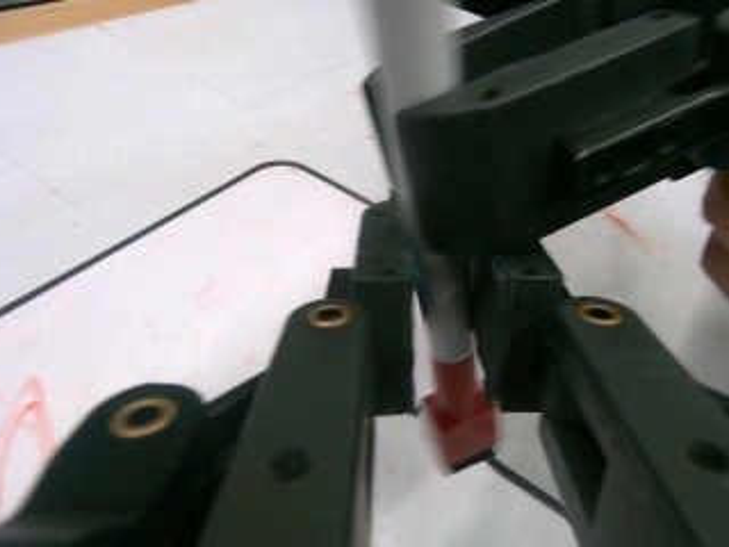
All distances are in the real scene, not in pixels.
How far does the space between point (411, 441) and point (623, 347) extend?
0.115 metres

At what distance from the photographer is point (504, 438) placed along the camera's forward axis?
0.172 m

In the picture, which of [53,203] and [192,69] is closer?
[53,203]

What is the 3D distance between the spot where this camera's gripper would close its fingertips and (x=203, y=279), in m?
0.131

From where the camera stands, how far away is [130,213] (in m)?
0.239

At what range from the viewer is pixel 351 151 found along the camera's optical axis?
0.290m

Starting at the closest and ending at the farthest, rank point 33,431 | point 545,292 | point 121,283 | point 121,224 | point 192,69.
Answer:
point 545,292 → point 33,431 → point 121,283 → point 121,224 → point 192,69

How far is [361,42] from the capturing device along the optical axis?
15.71 inches

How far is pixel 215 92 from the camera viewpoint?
0.322 m

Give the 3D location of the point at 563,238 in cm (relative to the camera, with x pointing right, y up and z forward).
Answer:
(10.6, 1.9, 25.3)

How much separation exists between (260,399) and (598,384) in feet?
0.136

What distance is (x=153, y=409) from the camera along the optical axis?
0.065 meters

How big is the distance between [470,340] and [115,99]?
291 mm

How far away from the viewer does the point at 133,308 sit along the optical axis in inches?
7.77

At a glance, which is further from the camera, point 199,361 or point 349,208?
point 349,208

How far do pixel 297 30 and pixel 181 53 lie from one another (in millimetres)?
97

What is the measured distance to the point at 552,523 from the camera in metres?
0.151

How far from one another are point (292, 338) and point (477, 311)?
1.45 inches

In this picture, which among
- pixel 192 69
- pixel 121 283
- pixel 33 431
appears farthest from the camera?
pixel 192 69

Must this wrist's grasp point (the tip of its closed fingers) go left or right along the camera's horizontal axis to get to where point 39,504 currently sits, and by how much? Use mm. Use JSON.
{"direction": "left", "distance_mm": 46}

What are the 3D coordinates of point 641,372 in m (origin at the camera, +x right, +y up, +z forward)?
(0.035, -0.012, 0.059)

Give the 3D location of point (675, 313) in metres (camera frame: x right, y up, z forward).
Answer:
(0.148, -0.019, 0.222)

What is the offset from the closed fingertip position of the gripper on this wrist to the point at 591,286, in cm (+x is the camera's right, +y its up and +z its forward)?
(9.5, -1.1, 12.4)

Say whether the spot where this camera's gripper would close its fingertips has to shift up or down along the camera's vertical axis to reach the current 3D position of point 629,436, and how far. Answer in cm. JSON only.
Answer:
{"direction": "down", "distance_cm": 2.2}

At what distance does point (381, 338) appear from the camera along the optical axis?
0.270ft

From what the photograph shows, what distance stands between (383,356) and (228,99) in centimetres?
27.9

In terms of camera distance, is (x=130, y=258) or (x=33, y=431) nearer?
(x=33, y=431)
